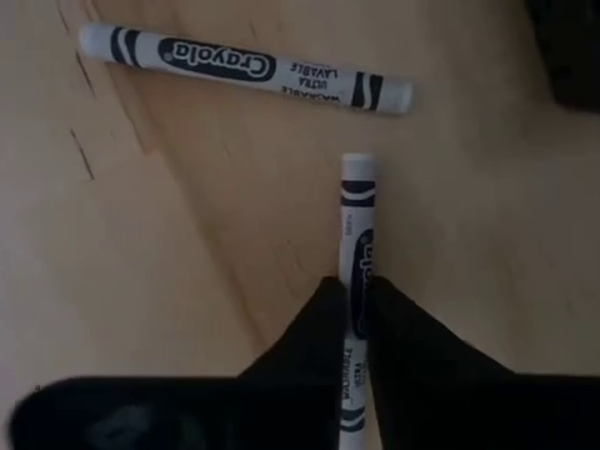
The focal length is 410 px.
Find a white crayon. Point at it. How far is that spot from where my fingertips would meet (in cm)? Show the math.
Where the fingertips would meet: at (355, 299), depth ≈ 11.0 cm
White crayon: at (116, 44), depth ≈ 8.9 cm
Ahead = object depth − fingertip depth = 8.9 − 11.0 = -2.1 cm
Right of the fingertips ≈ -5.5 cm
Down from the fingertips ≈ -6.0 cm
Total distance = √(ahead² + right² + down²) = √((-2.1)² + (-5.5)² + (-6.0)²) = 8.4 cm
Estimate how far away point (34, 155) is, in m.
0.098
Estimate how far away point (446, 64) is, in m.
0.091
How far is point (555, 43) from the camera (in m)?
0.083
